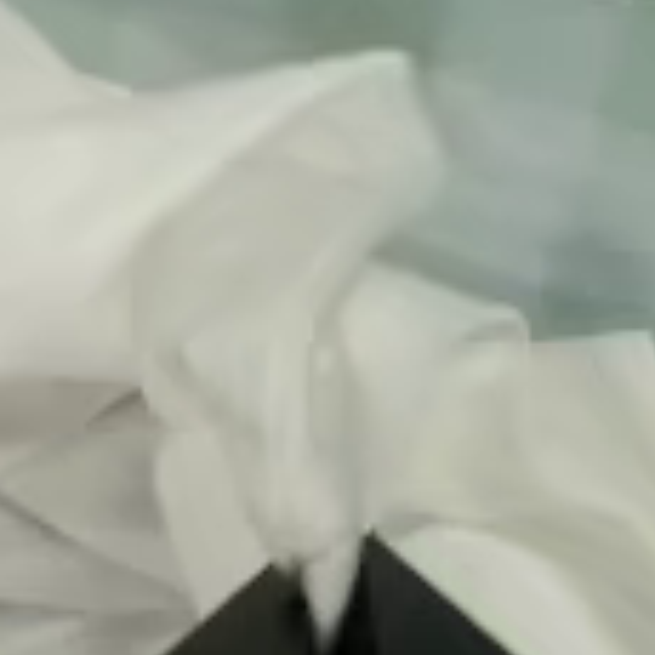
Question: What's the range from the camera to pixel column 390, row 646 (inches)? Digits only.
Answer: 6.0

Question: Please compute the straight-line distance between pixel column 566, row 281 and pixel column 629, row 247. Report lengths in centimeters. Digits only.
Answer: 1.7

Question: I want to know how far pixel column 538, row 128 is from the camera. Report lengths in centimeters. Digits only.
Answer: 31.1

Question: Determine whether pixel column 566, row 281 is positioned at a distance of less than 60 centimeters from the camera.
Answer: yes

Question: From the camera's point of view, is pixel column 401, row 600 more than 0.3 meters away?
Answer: no

